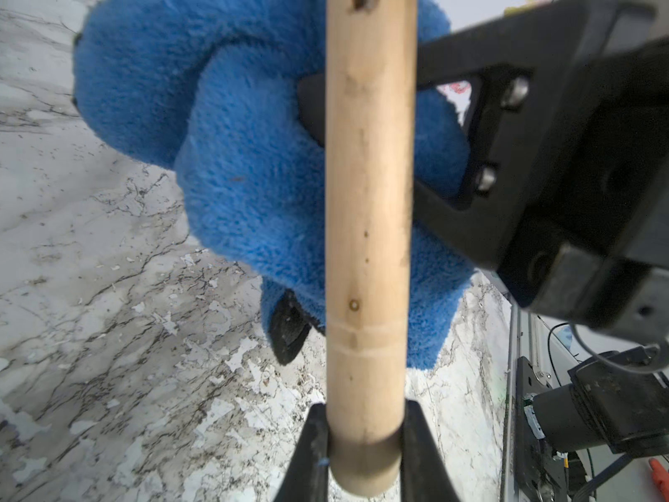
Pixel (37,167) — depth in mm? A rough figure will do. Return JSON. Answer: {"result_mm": 209}
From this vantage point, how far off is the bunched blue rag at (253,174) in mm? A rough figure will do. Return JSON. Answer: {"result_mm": 81}
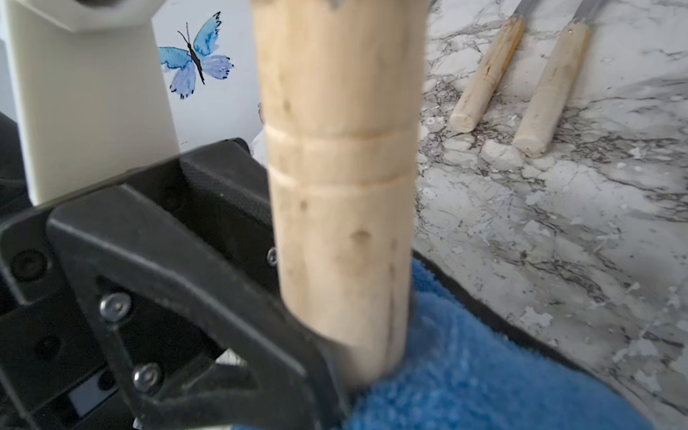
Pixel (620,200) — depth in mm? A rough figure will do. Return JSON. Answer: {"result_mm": 240}
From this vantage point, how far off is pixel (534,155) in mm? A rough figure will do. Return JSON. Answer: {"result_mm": 282}
